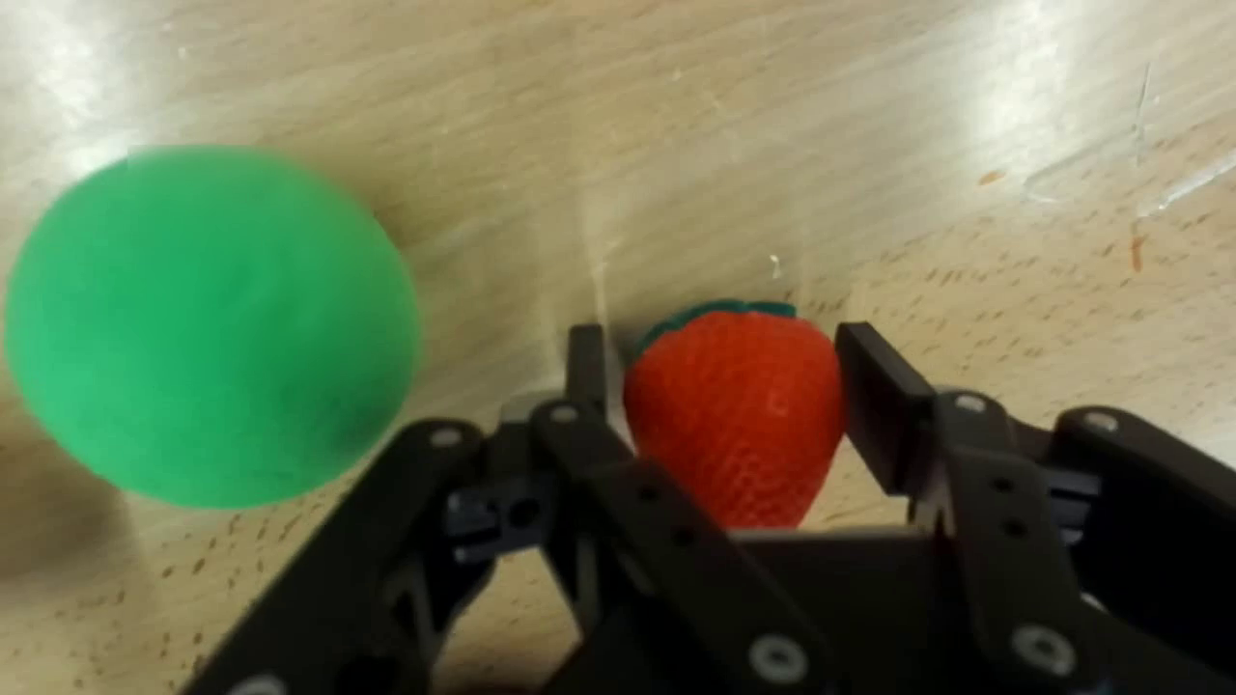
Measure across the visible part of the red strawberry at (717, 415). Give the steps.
Physical size ≈ 4.4 cm
Edge pixels: (626, 415), (843, 415)
Apparent size = 843 − 626 = 217 px
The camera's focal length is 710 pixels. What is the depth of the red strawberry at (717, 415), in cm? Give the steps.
Depth = focal length × physical size ÷ apparent size = 710 × 4.4 ÷ 217 = 14.4 cm
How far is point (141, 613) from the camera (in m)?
0.179
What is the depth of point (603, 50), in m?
0.149
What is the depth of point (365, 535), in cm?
9.2
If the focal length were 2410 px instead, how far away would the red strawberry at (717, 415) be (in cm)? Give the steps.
Depth = focal length × physical size ÷ apparent size = 2410 × 4.4 ÷ 217 = 48.9 cm
